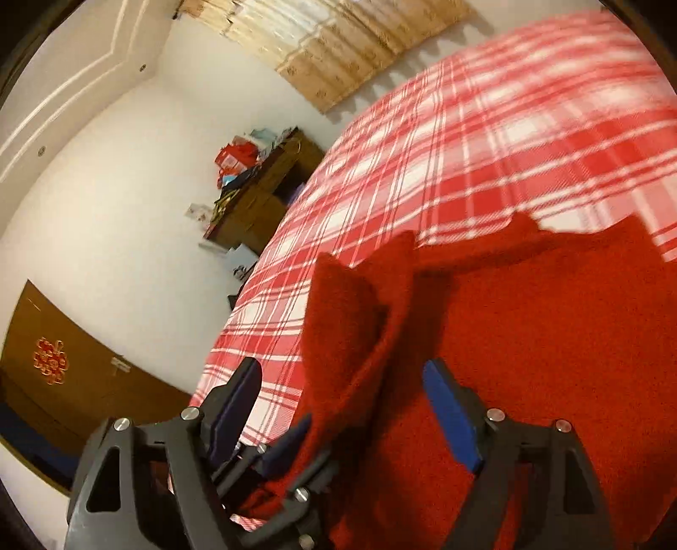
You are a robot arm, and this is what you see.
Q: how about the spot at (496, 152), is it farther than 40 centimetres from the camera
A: no
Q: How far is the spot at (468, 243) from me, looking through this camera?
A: 19 centimetres
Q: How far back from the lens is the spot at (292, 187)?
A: 208 centimetres
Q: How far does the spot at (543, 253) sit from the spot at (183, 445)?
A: 21 centimetres
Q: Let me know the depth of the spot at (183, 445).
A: 5 centimetres
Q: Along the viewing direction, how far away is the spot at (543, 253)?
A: 13 centimetres
